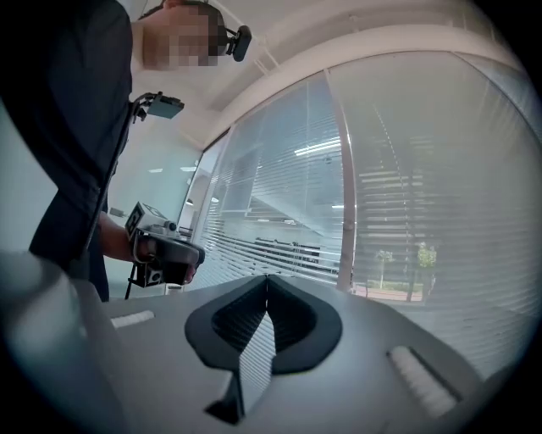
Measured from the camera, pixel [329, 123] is 18.5 inches away.
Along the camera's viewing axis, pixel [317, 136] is 19.6 inches out.
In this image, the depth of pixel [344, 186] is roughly 13.7 inches.
